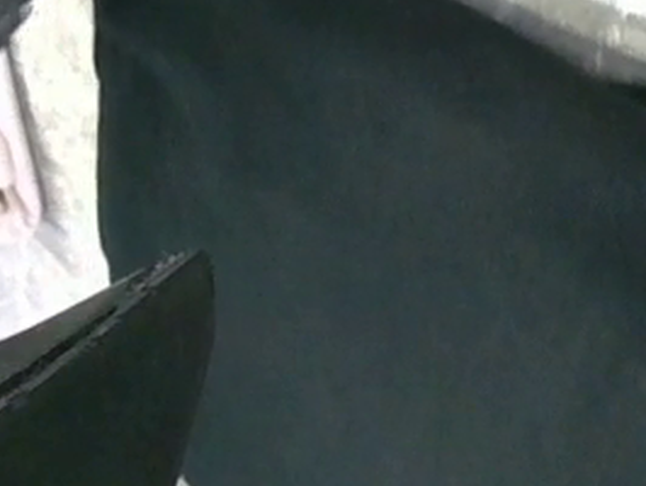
Camera-to-surface at <620, 8> range?
A. 3 inches B. 7 inches

B

distance from camera to the surface at <83, 246>?
A. 5 inches B. 10 inches C. 20 inches

C

In terms of distance from the camera, by what margin does the surface at <474, 280> exceed the surface at <156, 421>?
A. 3 inches B. 1 inch

A

Of the surface at <292, 462> and the surface at <47, 168>, which is a longer way from the camera?
A. the surface at <292, 462> B. the surface at <47, 168>

B

What is the direct line distance between the surface at <292, 462> and the surface at <47, 168>?
A. 10 inches B. 6 inches

A

